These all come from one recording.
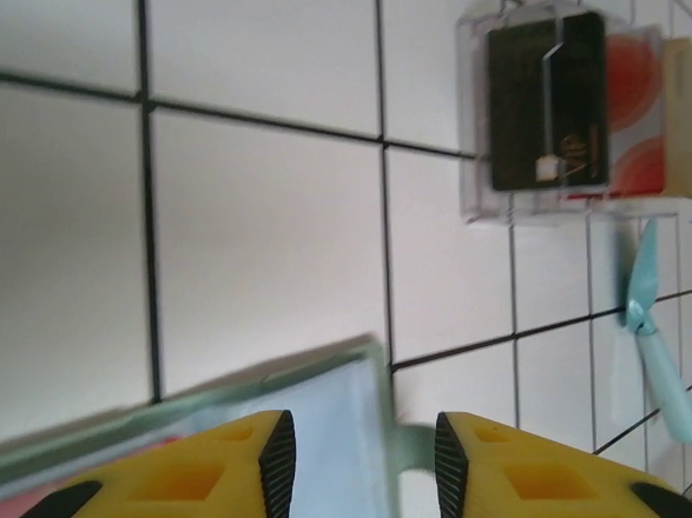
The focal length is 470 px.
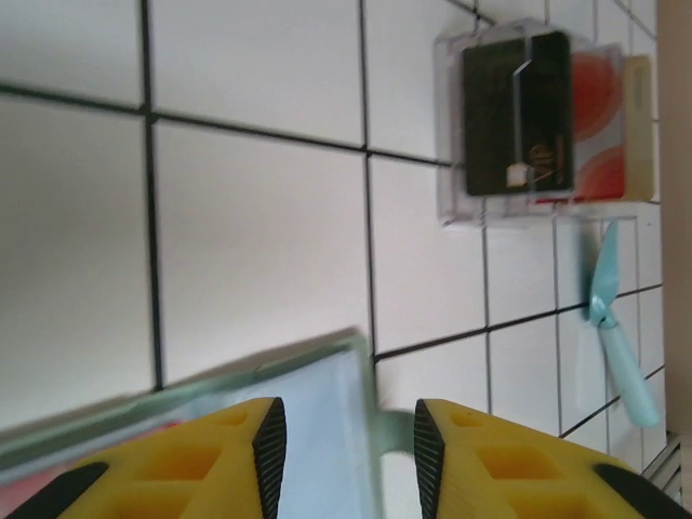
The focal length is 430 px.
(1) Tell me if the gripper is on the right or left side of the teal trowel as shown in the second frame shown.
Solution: left
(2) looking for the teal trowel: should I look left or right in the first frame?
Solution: right
